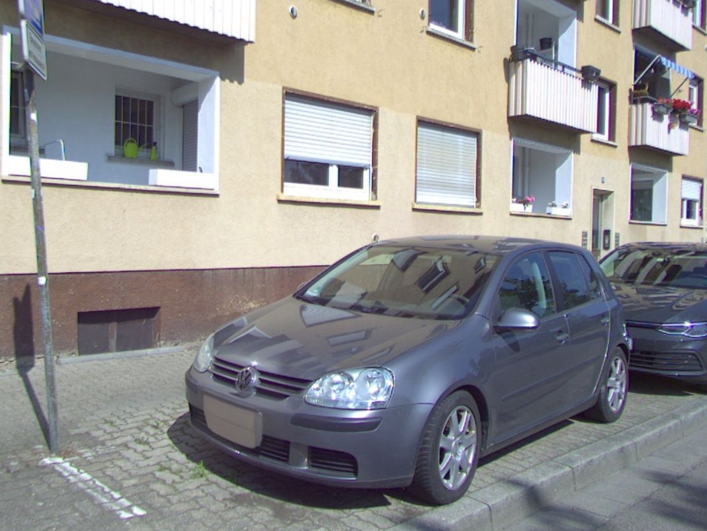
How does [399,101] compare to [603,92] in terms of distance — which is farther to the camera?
[603,92]

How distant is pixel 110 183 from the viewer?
804 centimetres

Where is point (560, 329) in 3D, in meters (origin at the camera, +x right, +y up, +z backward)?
(1.37, -0.41, -4.75)

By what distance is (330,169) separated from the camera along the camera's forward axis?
9491mm

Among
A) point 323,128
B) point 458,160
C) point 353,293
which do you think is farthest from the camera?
point 458,160

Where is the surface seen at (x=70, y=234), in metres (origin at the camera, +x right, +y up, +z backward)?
(-2.87, 0.30, -6.45)

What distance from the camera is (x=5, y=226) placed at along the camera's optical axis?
19.5 feet

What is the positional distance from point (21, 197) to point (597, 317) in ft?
17.0

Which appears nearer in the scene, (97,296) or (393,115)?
(97,296)

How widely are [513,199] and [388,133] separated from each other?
380cm

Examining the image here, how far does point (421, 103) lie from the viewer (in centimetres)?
1079

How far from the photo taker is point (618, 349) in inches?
227

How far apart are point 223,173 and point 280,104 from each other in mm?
1288

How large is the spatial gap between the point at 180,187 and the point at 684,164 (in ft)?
54.8

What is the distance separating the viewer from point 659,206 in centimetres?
1938

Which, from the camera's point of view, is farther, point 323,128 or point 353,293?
point 323,128

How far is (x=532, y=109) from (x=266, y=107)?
6.14m

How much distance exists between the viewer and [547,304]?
5014mm

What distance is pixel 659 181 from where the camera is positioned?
19.4m

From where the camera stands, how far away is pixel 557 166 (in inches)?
610

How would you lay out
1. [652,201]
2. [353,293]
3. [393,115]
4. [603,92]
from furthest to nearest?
[652,201]
[603,92]
[393,115]
[353,293]

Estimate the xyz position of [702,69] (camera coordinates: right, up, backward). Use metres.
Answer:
(9.95, 5.46, -20.73)

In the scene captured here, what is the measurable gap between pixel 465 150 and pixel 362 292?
7732 mm
